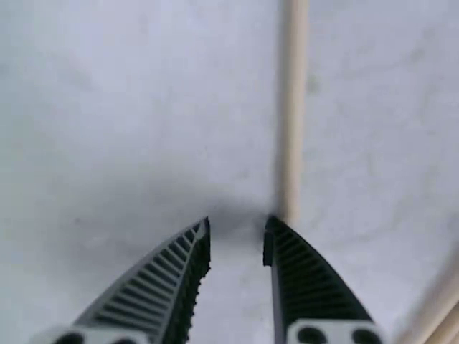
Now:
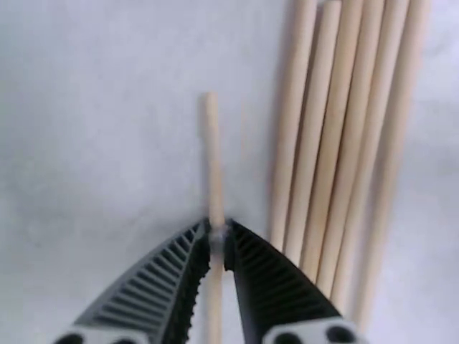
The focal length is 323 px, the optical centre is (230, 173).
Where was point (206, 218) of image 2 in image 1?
moved
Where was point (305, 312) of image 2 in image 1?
on the gripper
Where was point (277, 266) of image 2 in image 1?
on the gripper
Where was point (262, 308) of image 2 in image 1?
on the gripper
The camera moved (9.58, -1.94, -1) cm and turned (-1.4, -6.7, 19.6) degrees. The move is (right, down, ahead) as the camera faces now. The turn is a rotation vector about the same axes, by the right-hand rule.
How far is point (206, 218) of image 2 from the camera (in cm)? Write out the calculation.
Match in image 1: it moved, so can't triangulate
Depth by eye ~ 13.5 cm
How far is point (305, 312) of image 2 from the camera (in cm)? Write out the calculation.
Match in image 1: it moves with the camera, so can't triangulate
Depth by eye ~ 8.6 cm
